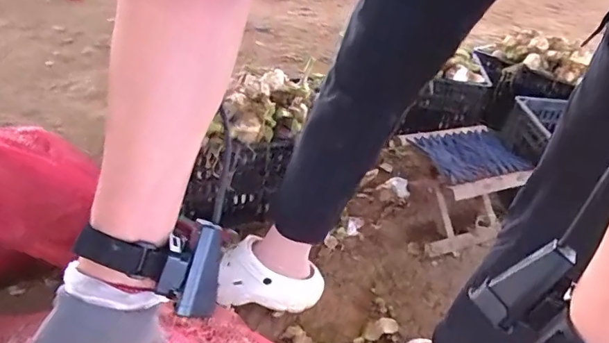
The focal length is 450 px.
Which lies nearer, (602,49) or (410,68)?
(602,49)

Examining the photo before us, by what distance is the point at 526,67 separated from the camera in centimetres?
145.4

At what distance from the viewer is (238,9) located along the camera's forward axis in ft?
1.01

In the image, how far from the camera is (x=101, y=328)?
1.113ft

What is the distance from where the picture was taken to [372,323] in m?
0.82

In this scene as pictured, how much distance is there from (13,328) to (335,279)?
559 mm

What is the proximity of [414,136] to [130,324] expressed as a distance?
2.674 ft

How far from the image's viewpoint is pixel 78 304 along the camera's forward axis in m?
0.33

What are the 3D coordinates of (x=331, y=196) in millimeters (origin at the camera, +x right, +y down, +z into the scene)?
(43, 39, 703)

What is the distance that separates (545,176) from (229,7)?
0.33 m

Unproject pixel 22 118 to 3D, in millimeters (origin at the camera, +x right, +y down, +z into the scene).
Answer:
(-894, -168, 1418)

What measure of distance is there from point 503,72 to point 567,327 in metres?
1.35

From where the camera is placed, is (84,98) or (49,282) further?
(84,98)

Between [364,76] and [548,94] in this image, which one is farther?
[548,94]

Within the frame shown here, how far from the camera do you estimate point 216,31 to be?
0.30m

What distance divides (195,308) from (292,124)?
24.15 inches

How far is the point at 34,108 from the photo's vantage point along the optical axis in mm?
1472

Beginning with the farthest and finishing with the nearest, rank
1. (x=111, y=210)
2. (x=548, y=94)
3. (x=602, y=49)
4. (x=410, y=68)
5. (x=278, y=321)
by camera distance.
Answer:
(x=548, y=94) → (x=278, y=321) → (x=410, y=68) → (x=602, y=49) → (x=111, y=210)

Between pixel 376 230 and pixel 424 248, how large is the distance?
11.6cm

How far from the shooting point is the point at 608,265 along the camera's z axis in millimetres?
278

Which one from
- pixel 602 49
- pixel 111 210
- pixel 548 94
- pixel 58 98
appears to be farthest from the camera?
pixel 58 98

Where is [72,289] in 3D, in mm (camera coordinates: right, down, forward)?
(-167, 84, 321)

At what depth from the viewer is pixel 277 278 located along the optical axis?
2.643 feet
